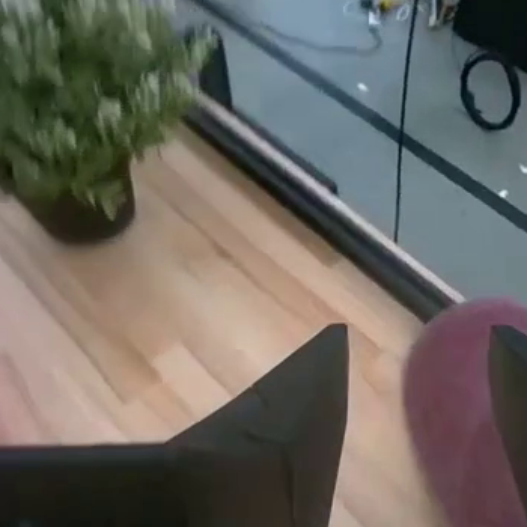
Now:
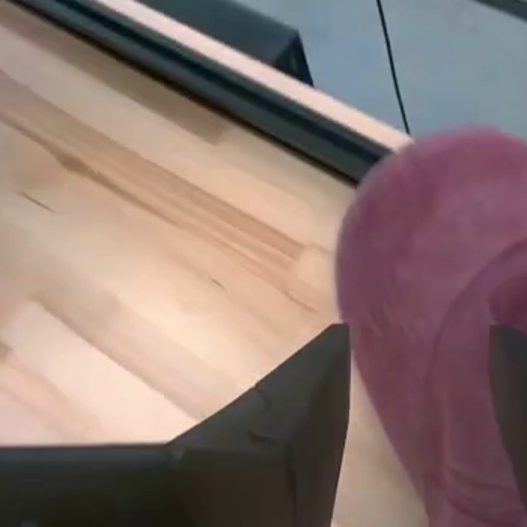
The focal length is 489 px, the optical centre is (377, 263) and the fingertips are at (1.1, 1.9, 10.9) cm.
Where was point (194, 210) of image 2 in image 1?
[307, 307]
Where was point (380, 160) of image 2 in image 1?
[447, 307]
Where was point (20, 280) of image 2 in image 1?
[172, 326]
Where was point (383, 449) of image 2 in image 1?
[431, 506]
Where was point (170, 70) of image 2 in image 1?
[305, 207]
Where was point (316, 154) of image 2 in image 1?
[401, 291]
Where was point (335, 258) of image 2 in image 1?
[405, 363]
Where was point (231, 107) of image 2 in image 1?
[343, 244]
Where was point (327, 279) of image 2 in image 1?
[396, 375]
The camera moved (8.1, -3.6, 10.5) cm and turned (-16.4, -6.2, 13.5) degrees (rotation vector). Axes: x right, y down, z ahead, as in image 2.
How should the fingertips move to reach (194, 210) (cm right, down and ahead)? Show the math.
In image 1: (307, 307)
Lens distortion: small
Corrected for the turn = (307, 307) rotated by (16.4, 6.2, -13.5) degrees = (355, 176)
Shift in x = 355 − 194 = 161 px
Pixels from centre = 355 − 377 = -22 px
Depth = (focal length × move right − pixels from centre × move ahead) ÷ shift = (489 × 8.1 − (-22) × 10.5) ÷ 161 = (3960.9 − (-231)) ÷ 161 = 4191.9 ÷ 161 = 26.0 cm
Right of the camera = (x − centre x) × depth ÷ focal length = (194 − 377) × 26.0 ÷ 489 = -9.7 cm
Down from the camera = (y − centre y) × depth ÷ focal length = (210 − 263) × 26.0 ÷ 489 = -2.8 cm
Offset = (right, down, depth) − fingertips = (-9.7, -2.8, 26.0) − (1.1, 1.9, 10.9) = (-10.8, -4.7, 15.1) cm
Would the fingertips close on that exact spot? no
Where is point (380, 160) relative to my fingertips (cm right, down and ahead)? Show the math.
In image 1: (447, 307)
Lens distortion: small
Corrected for the turn = (447, 307) rotated by (16.4, 6.2, -13.5) degrees = (496, 141)
Shift in x = 496 − 380 = 116 px
Pixels from centre = 496 − 377 = 119 px
Depth = (focal length × move right − pixels from centre × move ahead) ÷ shift = (489 × 8.1 − 119 × 10.5) ÷ 116 = (3960.9 − 1249.5) ÷ 116 = 2711.4 ÷ 116 = 23.4 cm
Right of the camera = (x − centre x) × depth ÷ focal length = (380 − 377) × 23.4 ÷ 489 = 0.1 cm
Down from the camera = (y − centre y) × depth ÷ focal length = (160 − 263) × 23.4 ÷ 489 = -4.9 cm
Offset = (right, down, depth) − fingertips = (0.1, -4.9, 23.4) − (1.1, 1.9, 10.9) = (-1.0, -6.8, 12.5) cm
Would the fingertips close on that exact spot? no
